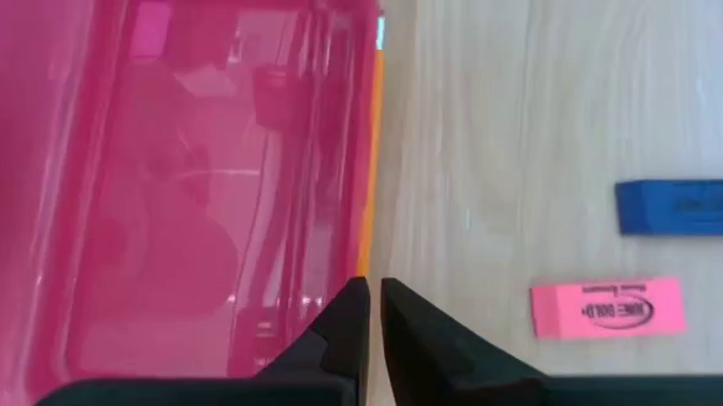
Q1. How far is the blue eraser near <676, 204> displaced vertically from the end effector's aim, in the end effector frame? Reply in plain English.
A1. Moving 1.2 centimeters up aligns it.

Q2. Wrist camera view: which way, up or down, to aim the gripper at the pink eraser near <610, 308>? Reply in plain English.
A2. That's a move down.

Q3. How far to the left or right of where the gripper is pointing is the pink eraser near <610, 308>? Reply in plain English.
A3. Estimate: 9.1 centimeters right.

Q4. Is the separation between the orange pencil and the tool tip below 9 centimeters? True or false?
A4. True.

Q5. Please say if the blue eraser near <676, 204> is on the left or right of the tool. Reply in plain English.
A5. right

